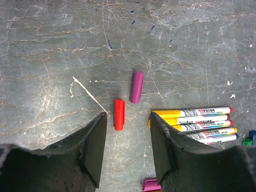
**How wide must the gripper open to fit around the loose purple cap seen at x=136, y=82? Reply in plain English.**
1.3 cm, roughly.

**How wide must the gripper open to fit around the loose red cap seen at x=119, y=114? Reply in plain English.**
1.4 cm, roughly.

**Between the loose red cap seen at x=119, y=114 and the loose purple cap seen at x=136, y=82, how far is it? Reply in plain English.**
Around 4.7 cm.

**Report the longest visible dimension of the loose purple cap seen at x=136, y=82. Reply in plain English.**
It's 4.1 cm long.

**So how long's the loose red cap seen at x=119, y=114? Reply in plain English.**
My estimate is 4.2 cm.

